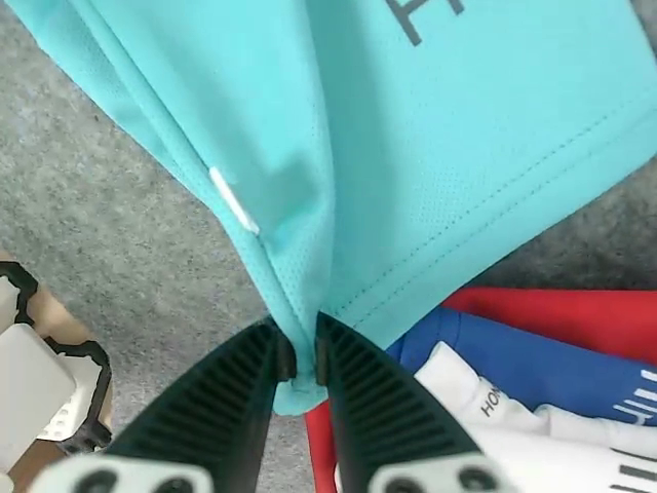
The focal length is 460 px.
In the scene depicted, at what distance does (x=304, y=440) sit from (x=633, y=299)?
17.5 centimetres

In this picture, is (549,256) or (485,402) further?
(549,256)

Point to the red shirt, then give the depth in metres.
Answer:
(575, 313), 0.161 metres

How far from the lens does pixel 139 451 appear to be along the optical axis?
78 mm

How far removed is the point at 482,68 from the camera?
0.135 meters

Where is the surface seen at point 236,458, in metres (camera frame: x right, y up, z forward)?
(-0.018, -0.038, 0.083)

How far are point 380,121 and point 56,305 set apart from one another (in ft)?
0.620

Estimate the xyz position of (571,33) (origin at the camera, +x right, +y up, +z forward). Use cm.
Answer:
(6.6, 6.0, 13.1)

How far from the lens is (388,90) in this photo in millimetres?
138

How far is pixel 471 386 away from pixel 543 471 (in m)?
0.030

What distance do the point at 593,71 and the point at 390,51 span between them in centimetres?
5.9

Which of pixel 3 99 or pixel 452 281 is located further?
pixel 3 99

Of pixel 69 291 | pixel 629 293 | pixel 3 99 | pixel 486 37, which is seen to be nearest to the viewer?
pixel 486 37

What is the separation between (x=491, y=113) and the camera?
139 mm

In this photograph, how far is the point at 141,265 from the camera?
0.686 ft

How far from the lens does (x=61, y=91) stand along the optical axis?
0.573ft

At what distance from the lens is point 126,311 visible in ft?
0.735

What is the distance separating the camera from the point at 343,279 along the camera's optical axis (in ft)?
0.488
